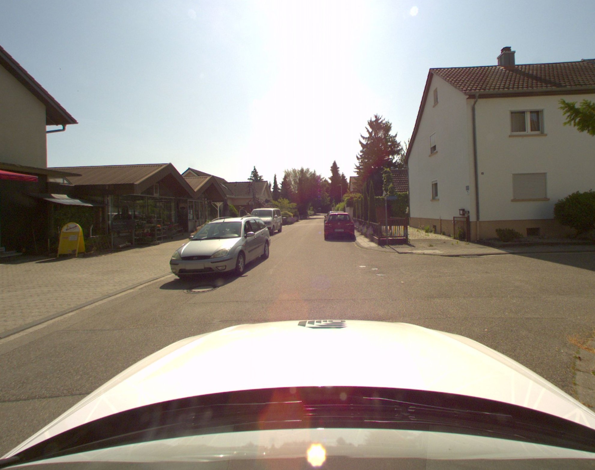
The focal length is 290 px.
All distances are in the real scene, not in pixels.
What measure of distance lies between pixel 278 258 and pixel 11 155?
1207 centimetres

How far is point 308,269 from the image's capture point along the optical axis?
810cm

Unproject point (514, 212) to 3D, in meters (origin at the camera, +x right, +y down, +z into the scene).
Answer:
(9.62, -0.97, 12.13)

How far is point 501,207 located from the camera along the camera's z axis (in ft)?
39.9

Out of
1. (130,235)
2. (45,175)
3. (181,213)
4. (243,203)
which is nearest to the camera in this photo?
(45,175)

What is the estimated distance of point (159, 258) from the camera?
11735mm

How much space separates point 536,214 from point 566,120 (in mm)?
11168

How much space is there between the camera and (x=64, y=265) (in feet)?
34.8

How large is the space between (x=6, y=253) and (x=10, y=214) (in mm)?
1558

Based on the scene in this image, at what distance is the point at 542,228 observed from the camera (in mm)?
12064

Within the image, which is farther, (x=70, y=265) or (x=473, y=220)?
(x=473, y=220)

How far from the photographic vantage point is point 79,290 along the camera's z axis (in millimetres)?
7212

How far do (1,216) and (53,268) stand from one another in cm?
465

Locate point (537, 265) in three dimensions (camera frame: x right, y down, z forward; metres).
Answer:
(6.24, 0.78, 7.19)

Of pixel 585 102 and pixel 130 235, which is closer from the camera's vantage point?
pixel 585 102

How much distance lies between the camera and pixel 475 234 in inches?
487

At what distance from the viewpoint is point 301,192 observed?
62122 mm

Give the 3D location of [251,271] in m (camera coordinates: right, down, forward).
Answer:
(-1.21, 0.94, 8.14)

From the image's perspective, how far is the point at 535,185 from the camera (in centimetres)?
1193

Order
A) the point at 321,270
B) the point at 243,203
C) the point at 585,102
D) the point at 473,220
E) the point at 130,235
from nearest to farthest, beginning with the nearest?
the point at 585,102 < the point at 321,270 < the point at 473,220 < the point at 130,235 < the point at 243,203

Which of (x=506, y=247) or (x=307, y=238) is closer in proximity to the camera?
(x=506, y=247)

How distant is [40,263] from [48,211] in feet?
14.2

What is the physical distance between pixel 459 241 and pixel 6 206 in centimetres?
1901
